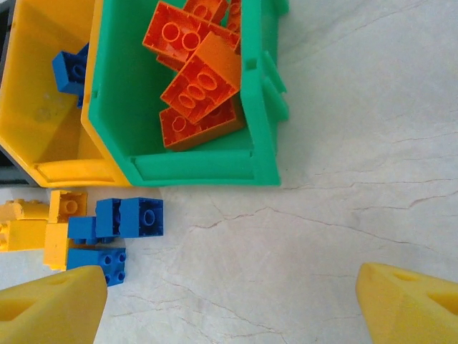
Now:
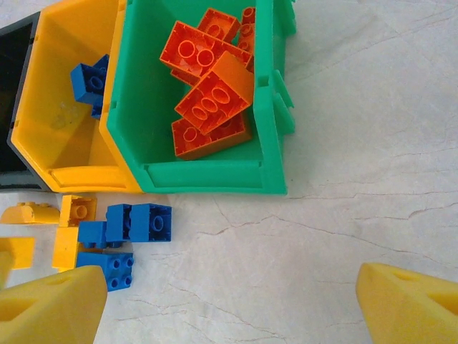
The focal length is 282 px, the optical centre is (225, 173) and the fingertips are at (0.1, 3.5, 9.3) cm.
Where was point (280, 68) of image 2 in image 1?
[272, 50]
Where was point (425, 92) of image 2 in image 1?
[428, 71]
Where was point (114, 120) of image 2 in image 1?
[96, 111]
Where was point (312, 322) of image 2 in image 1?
[309, 317]
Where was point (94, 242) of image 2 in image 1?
[85, 238]
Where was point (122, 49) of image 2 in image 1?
[101, 33]
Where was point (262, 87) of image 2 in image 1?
[249, 70]
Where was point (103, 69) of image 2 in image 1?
[86, 57]
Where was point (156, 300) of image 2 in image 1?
[150, 295]
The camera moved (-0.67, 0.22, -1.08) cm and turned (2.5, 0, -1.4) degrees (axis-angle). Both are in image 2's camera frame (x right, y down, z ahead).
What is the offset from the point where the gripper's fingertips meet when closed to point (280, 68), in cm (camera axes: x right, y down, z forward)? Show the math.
In image 1: (272, 50)
Lens distortion: small
Corrected for the turn = (272, 50) rotated by (-2.5, 0, 1.4) degrees = (274, 66)
Disparity in x = 274 - 280 = -6 px, too small to triangulate
Depth by eye ≈ 22.3 cm
Right of the camera = (x - centre x) · depth / focal length = (280 - 225) · 22.3 / 282 = 4.3 cm
Down from the camera = (y - centre y) · depth / focal length = (68 - 173) · 22.3 / 282 = -8.3 cm
From the fingertips = (right, down, depth) - fingertips = (4.3, -8.3, 22.3) - (0.1, 3.5, 9.3) = (4.2, -11.8, 13.0) cm
Between the fingers? no
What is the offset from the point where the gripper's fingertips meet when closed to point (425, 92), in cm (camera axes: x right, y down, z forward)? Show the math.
In image 1: (428, 71)
Lens distortion: small
Corrected for the turn = (428, 71) rotated by (-2.5, 0, 1.4) degrees = (427, 90)
Disparity in x = 427 - 425 = 2 px, too small to triangulate
Depth by eye ≈ 19.0 cm
Right of the camera = (x - centre x) · depth / focal length = (425 - 225) · 19.0 / 282 = 13.5 cm
Down from the camera = (y - centre y) · depth / focal length = (92 - 173) · 19.0 / 282 = -5.5 cm
From the fingertips = (right, down, depth) - fingertips = (13.5, -5.5, 19.0) - (0.1, 3.5, 9.3) = (13.4, -9.0, 9.7) cm
Between the fingers? no
